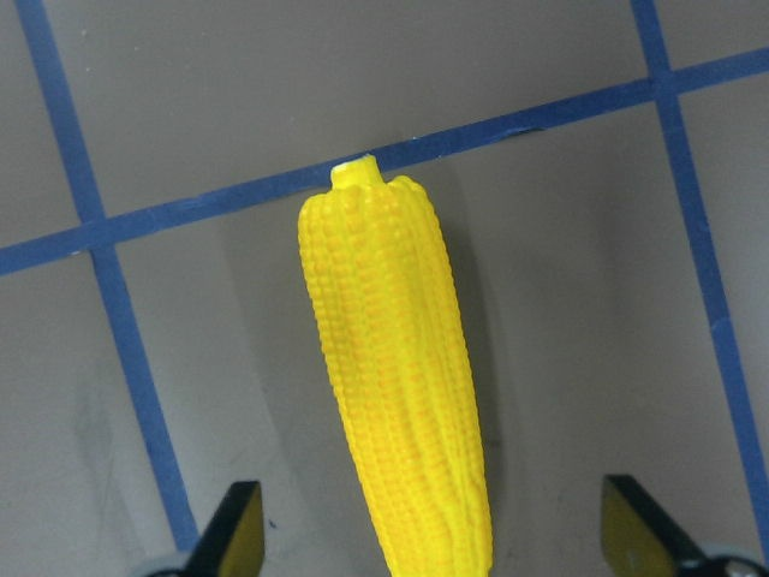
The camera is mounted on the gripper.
- Before grasping the corn at (373, 249), does the gripper need to go left?
- yes
- In the wrist camera's image, what's the vertical gap between the corn at (373, 249) and the gripper's pointing direction? Reply in plain English.
- 6.9 cm up relative to the gripper axis.
- From the tips of the fingers, how far forward along the approach axis is the corn at (373, 249)? Reply in plain English.
- Around 2.5 cm forward.
